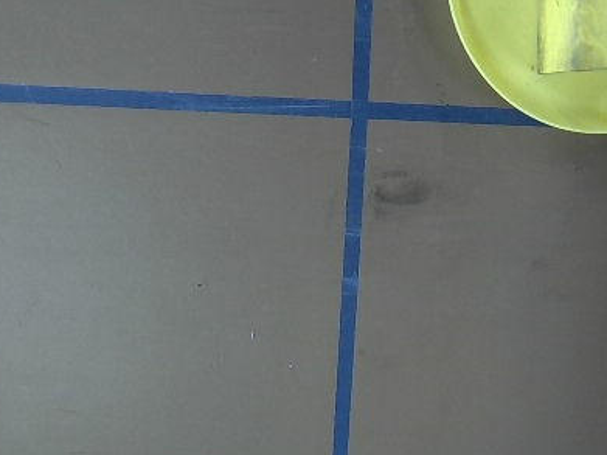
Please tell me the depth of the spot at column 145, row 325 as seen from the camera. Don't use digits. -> forty-five centimetres
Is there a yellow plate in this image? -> yes
